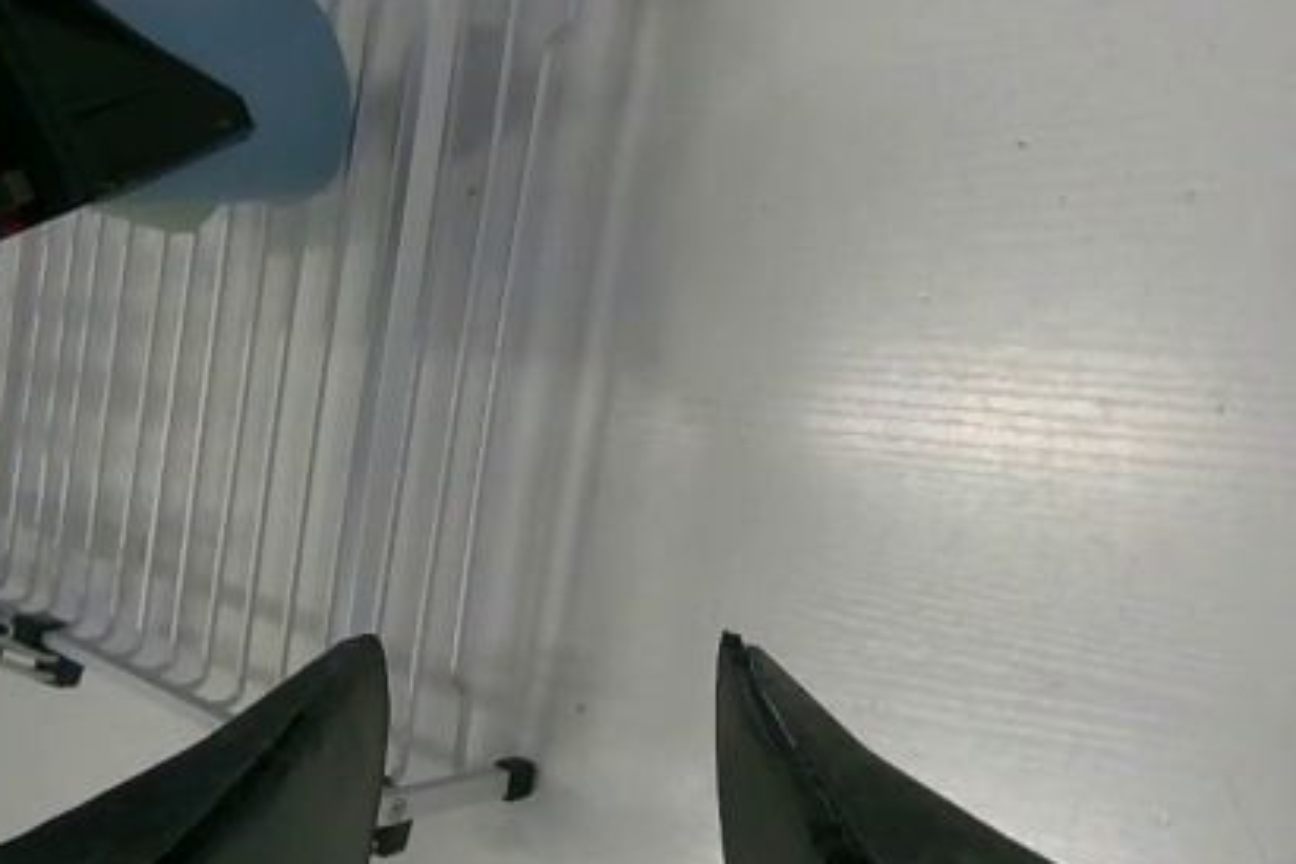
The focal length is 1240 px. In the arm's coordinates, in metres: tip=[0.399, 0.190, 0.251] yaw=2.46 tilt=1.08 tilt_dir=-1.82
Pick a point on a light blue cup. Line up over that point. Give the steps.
Light blue cup: pixel (260, 36)
Where the gripper would land: (1117, 622)
Offset right in the picture ≈ -0.233 m
Offset up in the picture ≈ 0.189 m
Picture right, in the arm's axes = (cos(yaw), sin(yaw)) = (cos(2.46), sin(2.46)) = (-0.777, 0.630)
Picture up, in the arm's axes = (-sin(yaw), cos(yaw)) = (-0.630, -0.777)
Move = offset right * picture right + offset up * picture up = -0.233 * (-0.777, 0.630) + 0.189 * (-0.630, -0.777) = (0.062, -0.294) m
Goal = tip + move = (0.399, 0.190) + (0.062, -0.294) = (0.461, -0.104) m
Distance to move = sqrt(0.062^2 + (-0.294)^2) = 0.300 m
Lined up before the move (within 0.02 m)? 0.300 >= 0.02, so no
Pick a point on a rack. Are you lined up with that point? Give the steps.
Rack: pixel (244, 443)
Where the gripper would land: (1117, 622)
Offset right in the picture ≈ -0.374 m
Offset up in the picture ≈ 0.074 m
Picture right, in the arm's axes = (cos(yaw), sin(yaw)) = (cos(2.46), sin(2.46)) = (-0.777, 0.630)
Picture up, in the arm's axes = (-sin(yaw), cos(yaw)) = (-0.630, -0.777)
Move = offset right * picture right + offset up * picture up = -0.374 * (-0.777, 0.630) + 0.074 * (-0.630, -0.777) = (0.244, -0.293) m
Goal = tip + move = (0.399, 0.190) + (0.244, -0.293) = (0.643, -0.103) m
Distance to move = sqrt(0.244^2 + (-0.293)^2) = 0.381 m
Lined up (within 0.02 m)? 0.381 >= 0.02, so no
